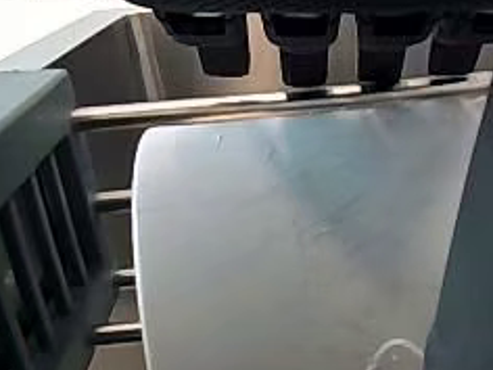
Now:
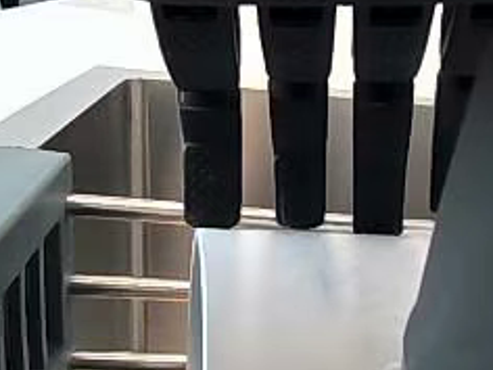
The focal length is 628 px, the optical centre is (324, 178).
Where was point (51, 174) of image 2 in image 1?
[47, 85]
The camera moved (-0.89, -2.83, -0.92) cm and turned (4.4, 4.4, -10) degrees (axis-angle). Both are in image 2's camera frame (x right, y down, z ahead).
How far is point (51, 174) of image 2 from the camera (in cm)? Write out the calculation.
In image 1: (47, 85)
Lens distortion: small
With the camera's turn undone = (47, 85) rotated by (-4.4, -4.4, 10) degrees = (8, 79)
Parallax in y = 79 - 174 = -95 px
Pixels from centre = 79 - 178 = -99 px
Depth = (focal length × move down - pixels from centre × move ahead) / parallax = (628 × (-2.83) - (-99) × (-0.92)) / (-95) = (-1777.24 - 91.08) / (-95) = -1868.32 / (-95) = 19.7 cm
